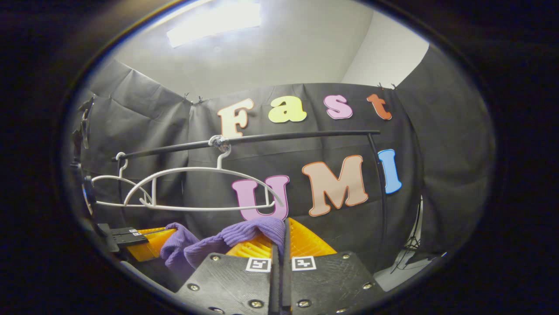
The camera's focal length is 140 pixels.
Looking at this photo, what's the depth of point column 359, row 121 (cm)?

It's 77.8cm away.

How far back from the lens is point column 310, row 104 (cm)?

About 84.5cm from the camera.

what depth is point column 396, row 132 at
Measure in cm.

Point column 396, row 132 sits about 71.9cm away.

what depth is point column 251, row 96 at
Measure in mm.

It's 904mm away.

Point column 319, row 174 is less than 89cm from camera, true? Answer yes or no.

yes

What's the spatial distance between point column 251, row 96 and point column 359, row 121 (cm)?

Close to 78.0cm.

